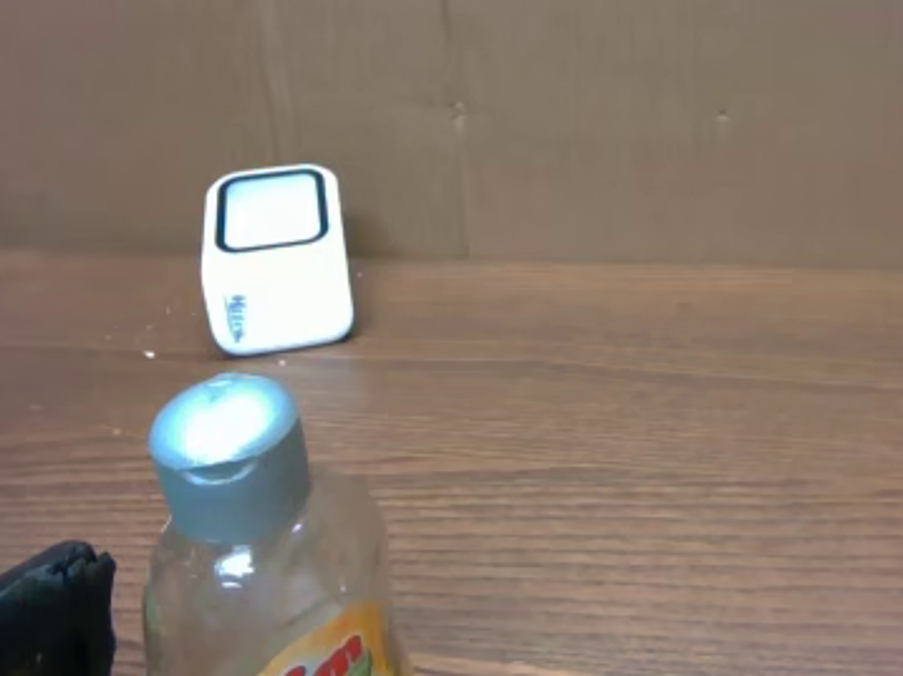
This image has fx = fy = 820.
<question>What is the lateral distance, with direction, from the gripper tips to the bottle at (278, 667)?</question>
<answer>The lateral shift required before the jaws line up with the bottle at (278, 667) is 0.059 meters to the left.</answer>
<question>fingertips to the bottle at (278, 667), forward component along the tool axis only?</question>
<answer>Counting only the direction the gripper points, the bottle at (278, 667) is ahead of the jaw tips by 0.058 meters.</answer>
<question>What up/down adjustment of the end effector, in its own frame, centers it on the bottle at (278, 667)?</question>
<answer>The up/down offset of the bottle at (278, 667) from the tool axis, in gripper coordinates, is 0.081 meters down.</answer>
